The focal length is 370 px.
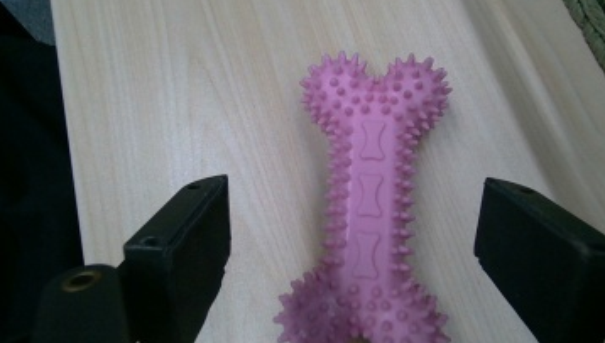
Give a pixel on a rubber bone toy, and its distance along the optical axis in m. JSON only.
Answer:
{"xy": [372, 222], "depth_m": 0.126}

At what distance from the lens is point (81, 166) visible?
0.178m

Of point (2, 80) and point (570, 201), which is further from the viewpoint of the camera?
point (2, 80)

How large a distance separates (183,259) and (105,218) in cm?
11.8

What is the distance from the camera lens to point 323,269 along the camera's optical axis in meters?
0.128

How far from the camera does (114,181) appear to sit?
0.174 m

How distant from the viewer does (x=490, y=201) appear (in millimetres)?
92

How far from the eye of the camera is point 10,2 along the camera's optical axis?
1116mm

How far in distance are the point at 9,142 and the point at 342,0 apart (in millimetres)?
240

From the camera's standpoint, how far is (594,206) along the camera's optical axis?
14.3 cm

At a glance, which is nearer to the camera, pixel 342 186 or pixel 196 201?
pixel 196 201

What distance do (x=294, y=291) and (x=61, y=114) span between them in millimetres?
236

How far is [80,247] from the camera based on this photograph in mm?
233

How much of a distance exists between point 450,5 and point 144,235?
17.1 cm

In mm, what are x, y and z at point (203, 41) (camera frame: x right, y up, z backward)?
(-50, 66, -186)

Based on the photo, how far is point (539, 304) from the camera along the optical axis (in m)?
0.074

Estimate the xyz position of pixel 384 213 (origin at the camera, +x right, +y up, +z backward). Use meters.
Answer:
(0.029, -0.015, -0.126)

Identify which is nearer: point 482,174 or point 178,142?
point 482,174
